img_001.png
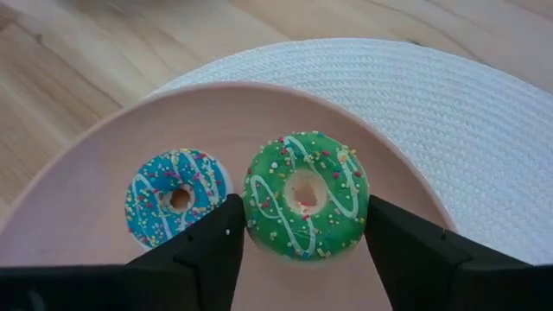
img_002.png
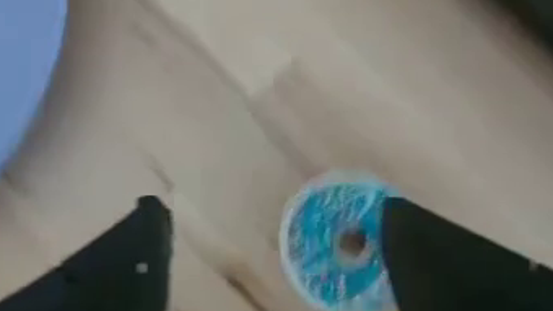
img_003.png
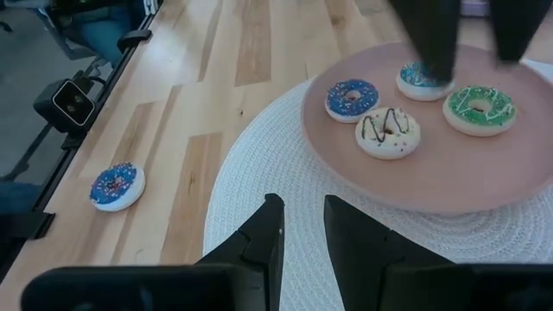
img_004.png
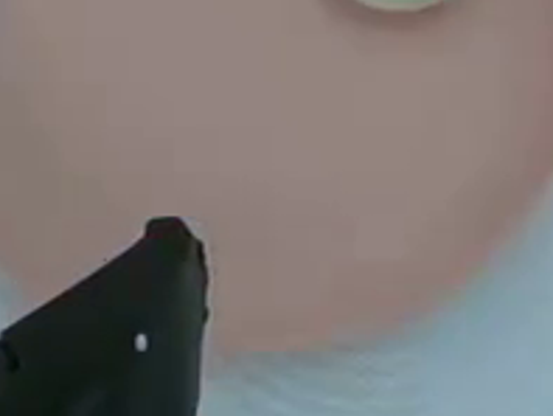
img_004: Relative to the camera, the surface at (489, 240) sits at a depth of 22.5 cm.
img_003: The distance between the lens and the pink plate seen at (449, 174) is 20.6 cm.
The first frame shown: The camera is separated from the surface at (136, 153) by 13.5 cm.
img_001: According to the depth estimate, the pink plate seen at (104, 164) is 13.1 cm from the camera.
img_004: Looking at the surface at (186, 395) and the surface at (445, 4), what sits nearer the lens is the surface at (186, 395).
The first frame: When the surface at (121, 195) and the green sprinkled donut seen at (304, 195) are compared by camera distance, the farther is the surface at (121, 195).
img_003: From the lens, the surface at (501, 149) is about 20.8 cm away.
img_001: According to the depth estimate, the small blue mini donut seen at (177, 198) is 12.1 cm from the camera.
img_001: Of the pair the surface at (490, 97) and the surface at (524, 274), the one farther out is the surface at (490, 97).
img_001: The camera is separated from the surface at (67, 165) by 12.5 cm.
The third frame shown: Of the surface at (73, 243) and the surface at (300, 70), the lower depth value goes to the surface at (73, 243).
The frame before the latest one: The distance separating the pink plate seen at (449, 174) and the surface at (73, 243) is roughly 31.3 cm.
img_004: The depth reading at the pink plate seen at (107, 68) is 25.1 cm.
